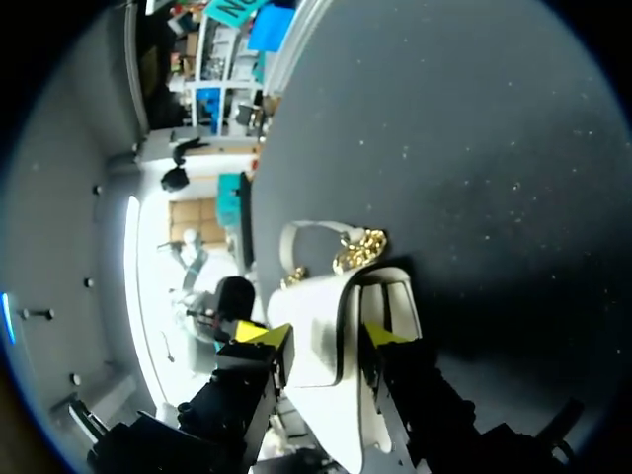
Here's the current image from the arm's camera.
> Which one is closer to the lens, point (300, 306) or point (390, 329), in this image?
point (390, 329)
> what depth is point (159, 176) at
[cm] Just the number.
265.2
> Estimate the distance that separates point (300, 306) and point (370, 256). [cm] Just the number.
6.2
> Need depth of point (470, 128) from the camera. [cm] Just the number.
7.0
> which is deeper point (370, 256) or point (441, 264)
point (370, 256)
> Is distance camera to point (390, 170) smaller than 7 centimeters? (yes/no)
no
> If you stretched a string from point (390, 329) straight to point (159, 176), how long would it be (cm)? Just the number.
410.4
